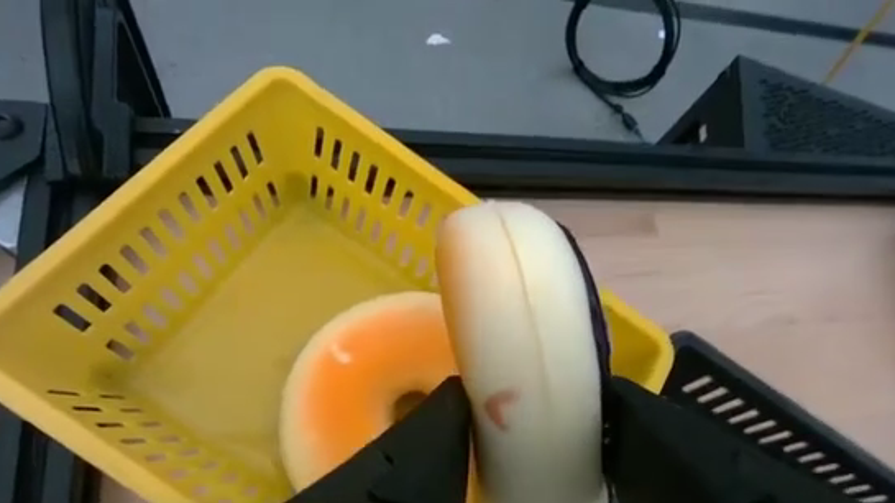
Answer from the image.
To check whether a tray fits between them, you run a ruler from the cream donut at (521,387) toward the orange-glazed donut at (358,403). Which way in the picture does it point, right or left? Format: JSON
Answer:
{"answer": "left"}
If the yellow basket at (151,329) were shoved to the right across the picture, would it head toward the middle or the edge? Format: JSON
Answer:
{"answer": "the middle"}
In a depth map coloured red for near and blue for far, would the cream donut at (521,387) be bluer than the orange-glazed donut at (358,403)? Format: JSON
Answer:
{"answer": "no"}
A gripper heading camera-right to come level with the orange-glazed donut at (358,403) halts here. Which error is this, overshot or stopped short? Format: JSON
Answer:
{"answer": "overshot"}
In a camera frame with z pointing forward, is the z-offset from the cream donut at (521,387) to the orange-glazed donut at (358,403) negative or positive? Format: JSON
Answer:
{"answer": "positive"}
